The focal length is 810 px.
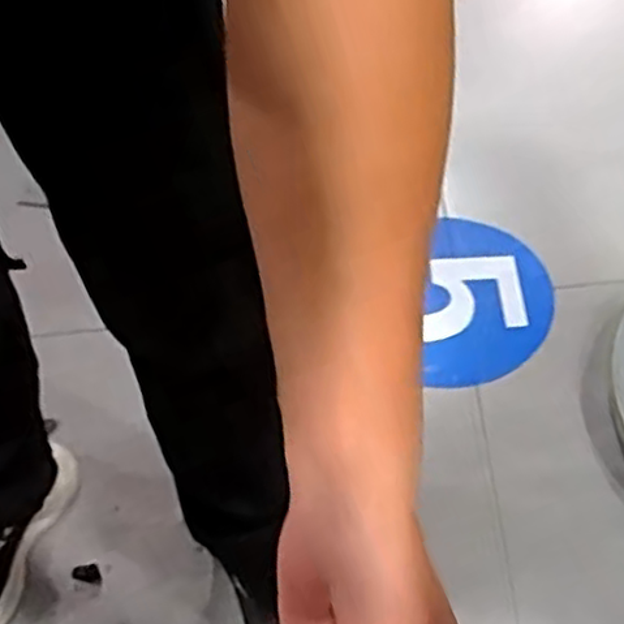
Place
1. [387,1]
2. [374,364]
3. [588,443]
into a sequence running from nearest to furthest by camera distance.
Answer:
[387,1]
[374,364]
[588,443]

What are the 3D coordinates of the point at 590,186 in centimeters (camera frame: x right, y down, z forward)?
(43.1, -19.1, 125.7)

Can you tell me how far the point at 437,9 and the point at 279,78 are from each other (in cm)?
5.5

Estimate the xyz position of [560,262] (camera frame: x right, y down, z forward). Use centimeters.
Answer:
(37.7, -7.4, 122.2)

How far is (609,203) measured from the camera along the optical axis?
1224mm

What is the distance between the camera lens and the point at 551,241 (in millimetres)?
1251

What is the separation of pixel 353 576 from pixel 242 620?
0.60 metres

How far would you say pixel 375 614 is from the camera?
289 millimetres

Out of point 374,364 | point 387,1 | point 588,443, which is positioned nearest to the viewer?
point 387,1

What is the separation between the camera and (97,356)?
107.0 cm

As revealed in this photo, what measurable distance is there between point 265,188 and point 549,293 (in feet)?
2.72

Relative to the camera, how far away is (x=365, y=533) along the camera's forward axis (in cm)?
29.5

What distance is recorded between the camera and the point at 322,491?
0.987 feet

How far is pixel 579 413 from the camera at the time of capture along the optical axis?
0.96 metres

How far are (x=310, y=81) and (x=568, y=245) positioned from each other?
1.03 metres

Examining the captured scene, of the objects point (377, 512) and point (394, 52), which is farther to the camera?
point (377, 512)

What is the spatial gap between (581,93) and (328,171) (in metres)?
1.18

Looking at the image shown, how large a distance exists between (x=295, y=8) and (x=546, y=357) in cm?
81.1

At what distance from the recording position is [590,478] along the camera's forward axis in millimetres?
906

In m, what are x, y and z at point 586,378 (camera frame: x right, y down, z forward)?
(0.343, 0.081, 0.983)

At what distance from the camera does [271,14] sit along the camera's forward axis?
28.1cm

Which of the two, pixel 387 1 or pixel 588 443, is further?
pixel 588 443
